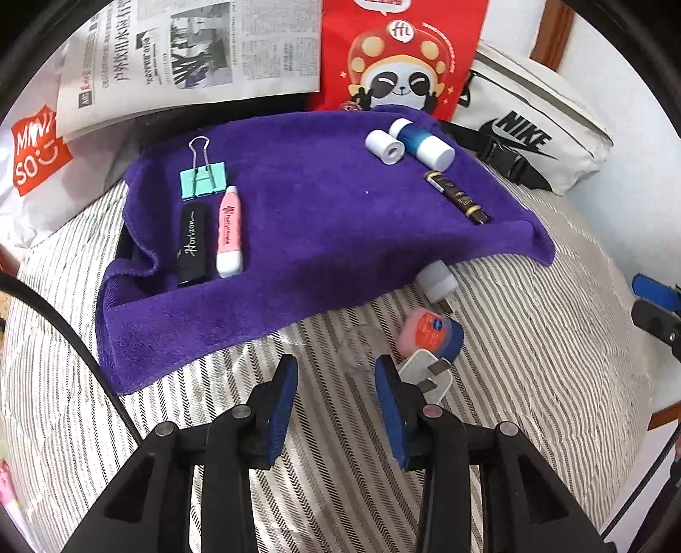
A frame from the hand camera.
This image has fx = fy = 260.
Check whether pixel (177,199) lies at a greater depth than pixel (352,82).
no

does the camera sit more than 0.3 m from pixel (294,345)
no

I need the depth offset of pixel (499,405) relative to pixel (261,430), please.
~0.065 m

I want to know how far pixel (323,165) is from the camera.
~0.231 m

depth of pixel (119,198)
~0.202 m

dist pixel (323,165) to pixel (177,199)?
~0.141 m

